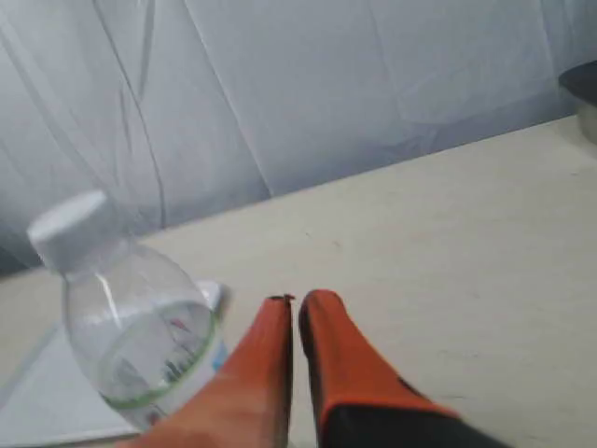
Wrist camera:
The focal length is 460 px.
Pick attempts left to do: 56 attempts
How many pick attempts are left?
There are 56 attempts left to do.
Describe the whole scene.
A gripper with reddish fingers points across a pale, light-coloured table. A clear bottle with a white cap and a green-and-white label is on the left, near a flat whitish item. Behind the table hangs a greyish sheet, and something dark and grey is partly visible at the right edge.
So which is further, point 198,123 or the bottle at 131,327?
Point 198,123.
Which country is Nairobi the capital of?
Kenya
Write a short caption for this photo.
A robot's reddish gripper reaches over a pale tabletop beside a clear bottle with a white cap.
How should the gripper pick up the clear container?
Close the jaws gently around its sides so that the thin, clear walls aren't crushed.
